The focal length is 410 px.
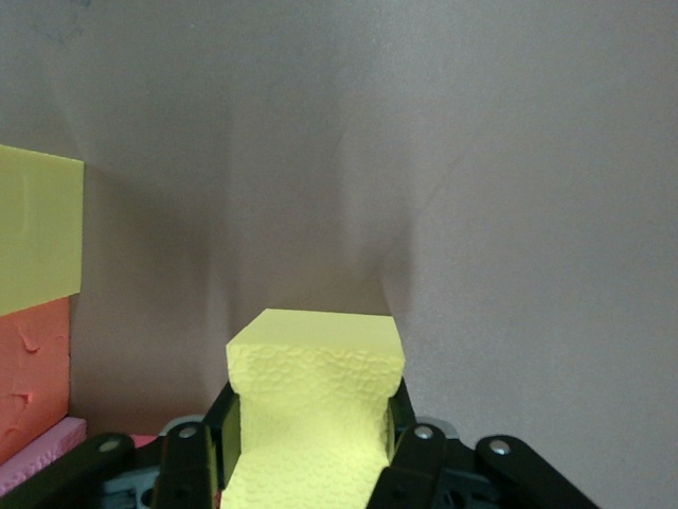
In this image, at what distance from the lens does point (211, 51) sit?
0.182m

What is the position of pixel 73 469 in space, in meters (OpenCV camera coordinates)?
(-0.064, 0.050, 0.097)

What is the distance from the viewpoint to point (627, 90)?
0.182 meters

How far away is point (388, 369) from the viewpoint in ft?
0.444

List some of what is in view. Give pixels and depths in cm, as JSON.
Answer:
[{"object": "foam", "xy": [315, 408], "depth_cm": 13.7}]

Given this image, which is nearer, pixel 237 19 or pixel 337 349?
pixel 337 349

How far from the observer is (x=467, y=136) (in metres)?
0.185

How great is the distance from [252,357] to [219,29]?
145mm

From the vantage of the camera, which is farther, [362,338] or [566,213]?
[566,213]

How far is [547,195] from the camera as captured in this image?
0.615ft

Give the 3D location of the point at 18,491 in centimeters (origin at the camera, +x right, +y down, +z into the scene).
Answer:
(-7.1, 5.1, 9.0)

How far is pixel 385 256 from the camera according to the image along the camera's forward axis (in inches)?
7.50

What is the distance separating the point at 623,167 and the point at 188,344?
0.716ft

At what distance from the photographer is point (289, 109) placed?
0.185m

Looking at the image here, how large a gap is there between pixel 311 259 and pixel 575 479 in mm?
169

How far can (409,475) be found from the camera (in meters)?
0.090
